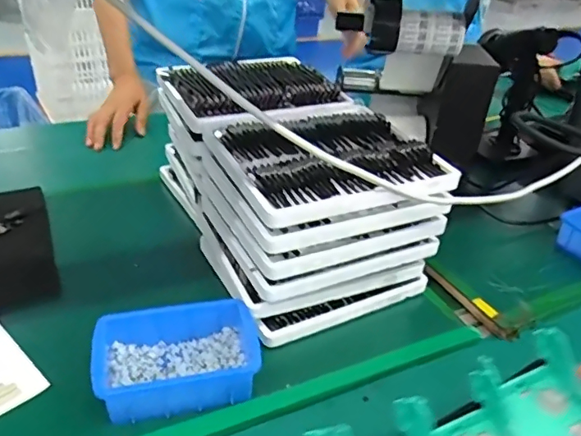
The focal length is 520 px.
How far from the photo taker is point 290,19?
1.20 m

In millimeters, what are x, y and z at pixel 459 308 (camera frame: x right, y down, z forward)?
(212, 114, 651)

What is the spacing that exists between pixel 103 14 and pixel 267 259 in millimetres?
789

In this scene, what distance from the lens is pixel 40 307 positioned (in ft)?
1.94

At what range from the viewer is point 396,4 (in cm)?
64.8

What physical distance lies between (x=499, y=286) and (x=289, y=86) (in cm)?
38.2

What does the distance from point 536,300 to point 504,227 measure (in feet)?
0.41

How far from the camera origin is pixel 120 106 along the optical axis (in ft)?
3.29

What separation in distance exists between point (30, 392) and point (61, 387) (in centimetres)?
2.6

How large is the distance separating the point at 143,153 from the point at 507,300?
70.6 centimetres

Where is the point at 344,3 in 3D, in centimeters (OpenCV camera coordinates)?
(11.6, -46.2, 112.6)

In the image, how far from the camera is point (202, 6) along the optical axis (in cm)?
110.5

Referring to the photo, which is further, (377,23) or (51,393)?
(377,23)

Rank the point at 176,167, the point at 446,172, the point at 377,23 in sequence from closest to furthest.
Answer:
the point at 446,172 < the point at 377,23 < the point at 176,167

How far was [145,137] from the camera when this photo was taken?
3.328 ft

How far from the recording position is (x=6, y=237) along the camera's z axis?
0.67 metres

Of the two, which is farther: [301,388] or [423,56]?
[423,56]

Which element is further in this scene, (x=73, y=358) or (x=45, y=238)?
(x=45, y=238)

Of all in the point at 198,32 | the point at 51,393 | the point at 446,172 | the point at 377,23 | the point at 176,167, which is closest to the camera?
the point at 51,393

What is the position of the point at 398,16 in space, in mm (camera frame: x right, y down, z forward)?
(136, -253, 655)

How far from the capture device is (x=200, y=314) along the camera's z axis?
0.53 metres

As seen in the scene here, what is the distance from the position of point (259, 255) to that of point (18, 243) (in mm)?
350

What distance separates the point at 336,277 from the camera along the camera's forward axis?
0.54 meters
